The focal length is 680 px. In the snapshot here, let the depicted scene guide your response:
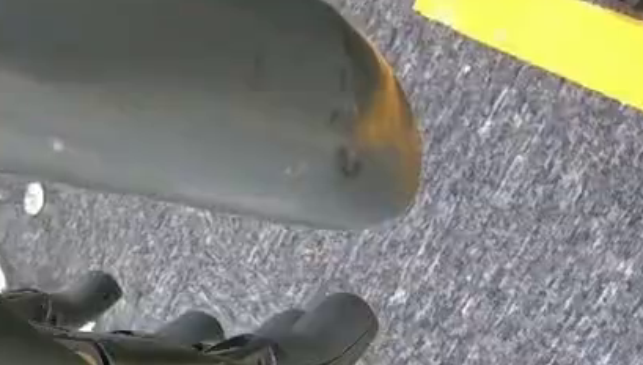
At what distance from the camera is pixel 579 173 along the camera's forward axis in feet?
1.883

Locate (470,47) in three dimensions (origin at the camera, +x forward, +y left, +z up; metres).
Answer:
(0.617, -0.125, 0.117)

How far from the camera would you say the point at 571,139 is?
0.576m

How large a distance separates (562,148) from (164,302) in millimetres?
470

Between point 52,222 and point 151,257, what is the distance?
20.4cm

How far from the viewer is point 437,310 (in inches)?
24.88

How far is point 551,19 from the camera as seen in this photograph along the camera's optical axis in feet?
1.920

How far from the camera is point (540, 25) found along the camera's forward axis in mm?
589

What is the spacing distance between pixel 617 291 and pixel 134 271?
527mm

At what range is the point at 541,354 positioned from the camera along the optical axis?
23.10 inches

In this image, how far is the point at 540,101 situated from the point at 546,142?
3.3 cm

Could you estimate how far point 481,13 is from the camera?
61.4 cm

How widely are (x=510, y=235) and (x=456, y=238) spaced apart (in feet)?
0.146

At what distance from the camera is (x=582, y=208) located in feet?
1.877

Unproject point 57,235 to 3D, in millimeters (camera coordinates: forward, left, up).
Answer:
(915, 372, -76)

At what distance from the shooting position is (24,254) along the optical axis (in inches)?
37.66

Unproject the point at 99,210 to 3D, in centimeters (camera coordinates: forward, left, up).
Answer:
(86.7, 29.3, -3.7)

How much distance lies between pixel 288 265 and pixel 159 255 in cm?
18.5
